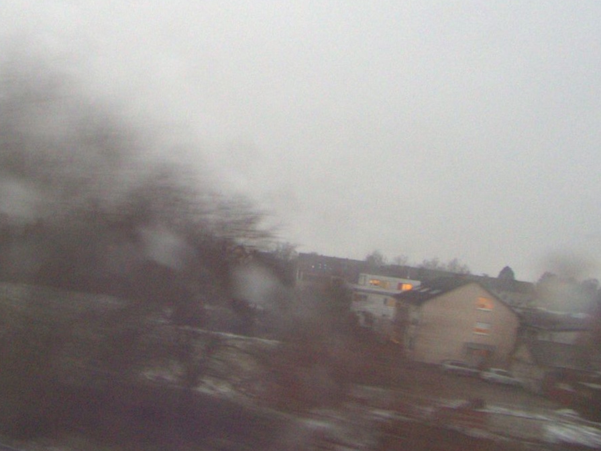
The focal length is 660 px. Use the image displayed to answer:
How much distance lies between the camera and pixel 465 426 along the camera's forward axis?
471 inches

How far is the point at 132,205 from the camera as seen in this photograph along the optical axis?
1031 cm

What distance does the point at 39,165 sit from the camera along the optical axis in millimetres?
9017

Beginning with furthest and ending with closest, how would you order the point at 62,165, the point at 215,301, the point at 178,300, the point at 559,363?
the point at 559,363 → the point at 178,300 → the point at 215,301 → the point at 62,165

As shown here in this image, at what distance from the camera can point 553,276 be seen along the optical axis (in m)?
26.2

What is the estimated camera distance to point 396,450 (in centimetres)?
1273

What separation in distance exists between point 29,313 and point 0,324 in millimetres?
725

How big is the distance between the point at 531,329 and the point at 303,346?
52.5ft

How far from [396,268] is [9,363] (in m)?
7.45

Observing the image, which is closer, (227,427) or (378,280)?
(378,280)

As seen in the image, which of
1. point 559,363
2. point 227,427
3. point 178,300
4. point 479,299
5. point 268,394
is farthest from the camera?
point 479,299

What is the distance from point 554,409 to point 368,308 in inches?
529

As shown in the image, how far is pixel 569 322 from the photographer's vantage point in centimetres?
2558

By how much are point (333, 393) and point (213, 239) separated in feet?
11.4

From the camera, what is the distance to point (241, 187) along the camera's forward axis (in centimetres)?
1099

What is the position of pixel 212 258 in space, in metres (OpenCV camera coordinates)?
(-1.46, 0.51, 10.89)

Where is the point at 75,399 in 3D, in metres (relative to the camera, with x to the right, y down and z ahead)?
(-3.48, 2.60, 9.72)

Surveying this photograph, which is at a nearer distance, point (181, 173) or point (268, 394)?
point (181, 173)

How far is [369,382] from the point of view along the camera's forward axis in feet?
38.7

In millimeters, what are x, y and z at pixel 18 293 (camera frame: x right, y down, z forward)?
(-4463, 1017, 9902)

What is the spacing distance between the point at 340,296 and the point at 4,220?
19.9ft

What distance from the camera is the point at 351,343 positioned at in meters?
13.0

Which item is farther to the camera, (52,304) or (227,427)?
(227,427)
